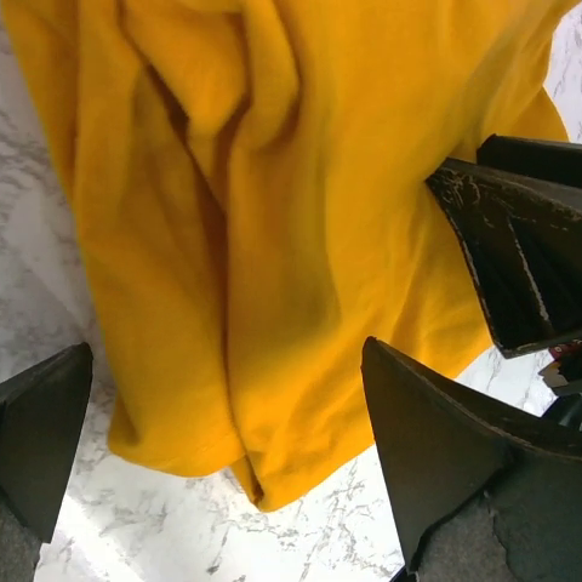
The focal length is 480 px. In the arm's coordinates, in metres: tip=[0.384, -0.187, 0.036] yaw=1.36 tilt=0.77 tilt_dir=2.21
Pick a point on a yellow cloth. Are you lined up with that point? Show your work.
Yellow cloth: at (244, 146)
Going straight down, the gripper lands at: (223, 352)
Error right in the image ≈ -0.006 m, after correcting for the viewing angle (in raw pixels, the point is right of the landing spot)
Error up in the image ≈ 0.063 m
Image right, in the arm's axes = (cos(yaw), sin(yaw)) = (cos(1.36), sin(1.36)) = (0.209, 0.978)
Image up, in the arm's axes = (-sin(yaw), cos(yaw)) = (-0.978, 0.209)
Move = error right · image right + error up · image up = -0.006 · (0.209, 0.978) + 0.063 · (-0.978, 0.209) = (-0.063, 0.007) m
New position = tip + move = (0.384, -0.187) + (-0.063, 0.007) = (0.321, -0.180) m
Length of the move = √((-0.063)² + 0.007²) = 0.063 m
Lined up (within 0.02 m)? 0.063 ≥ 0.02, so no
